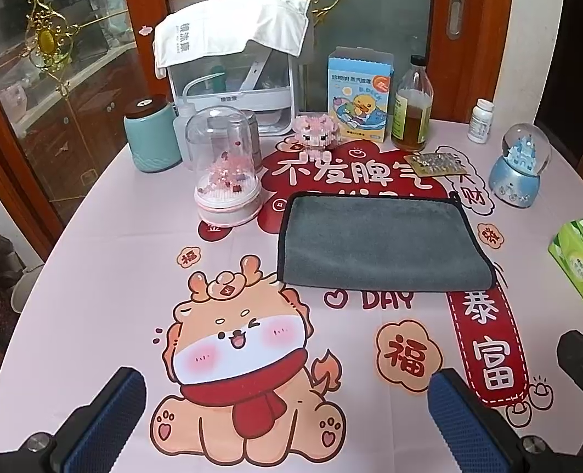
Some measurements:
Determine the distance from pixel (425, 92) to the cartoon dragon @ (241, 364). No need to be exact. Write skip for anything that's not in the picture.
Answer:
The distance is about 56 centimetres.
Give a pixel on a domed ornament, and its distance along the optical axis in centimeters. Write skip for anything that's not in the picture.
Answer:
(224, 178), 48 centimetres
Locate a pink tablecloth and estimate the distance from the camera (centimeters). Write skip for anything that's not in the picture.
Answer:
(109, 288), 44 centimetres
